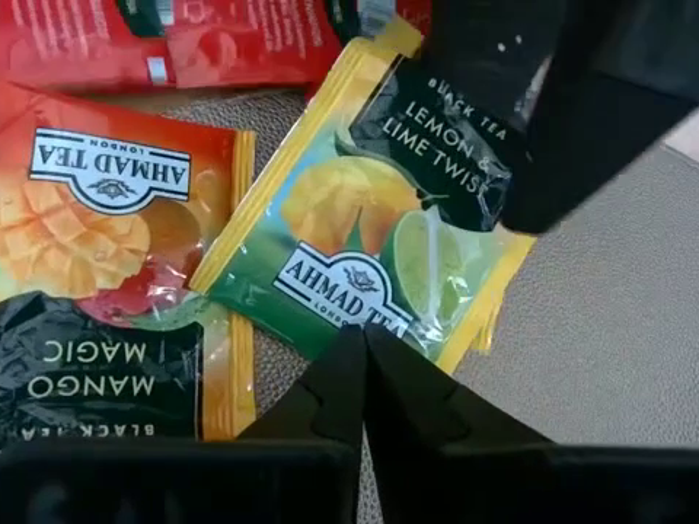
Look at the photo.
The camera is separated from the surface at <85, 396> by 3 in.
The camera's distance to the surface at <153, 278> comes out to 4 in.
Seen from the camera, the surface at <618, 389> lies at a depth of 5 in.
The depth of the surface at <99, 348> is 4 in.
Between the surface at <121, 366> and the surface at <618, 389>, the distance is 5 in.
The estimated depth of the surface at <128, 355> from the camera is 4 in.
